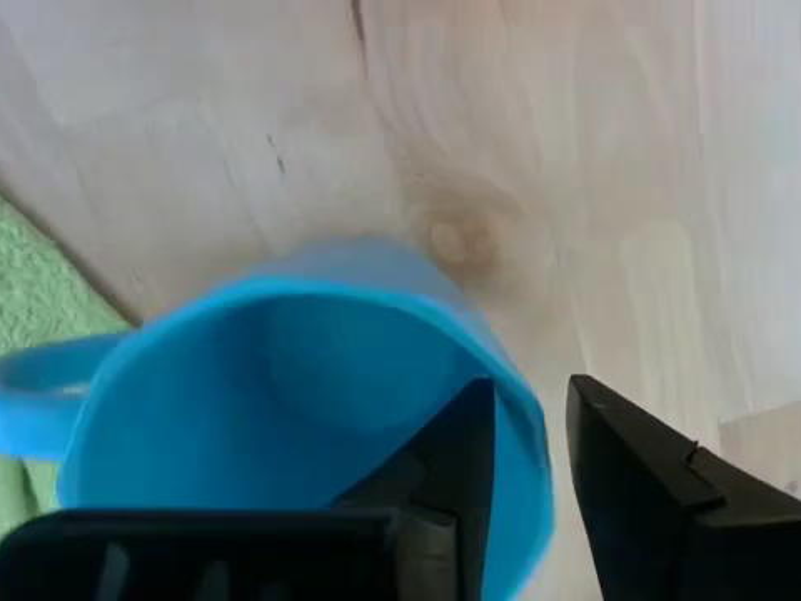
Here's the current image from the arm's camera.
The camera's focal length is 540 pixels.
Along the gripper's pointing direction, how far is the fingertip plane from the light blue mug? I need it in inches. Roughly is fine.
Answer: 1
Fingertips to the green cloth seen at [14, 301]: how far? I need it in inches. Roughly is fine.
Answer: 6
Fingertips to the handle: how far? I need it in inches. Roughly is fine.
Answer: 4
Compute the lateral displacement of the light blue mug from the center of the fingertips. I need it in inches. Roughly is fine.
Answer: left by 3
